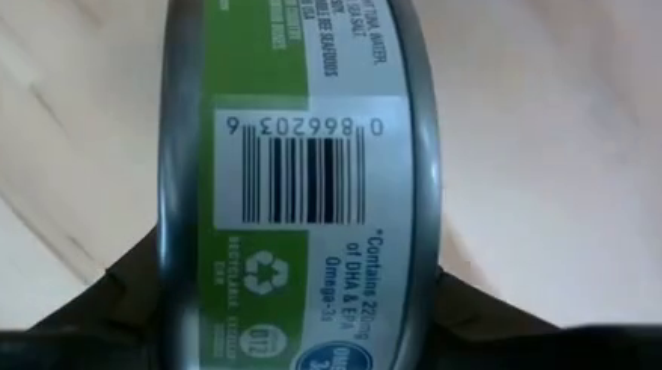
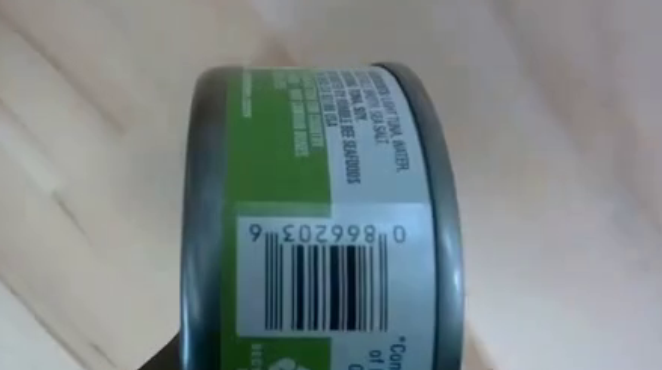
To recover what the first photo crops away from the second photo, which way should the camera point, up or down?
Up.
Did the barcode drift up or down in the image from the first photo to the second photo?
Down.
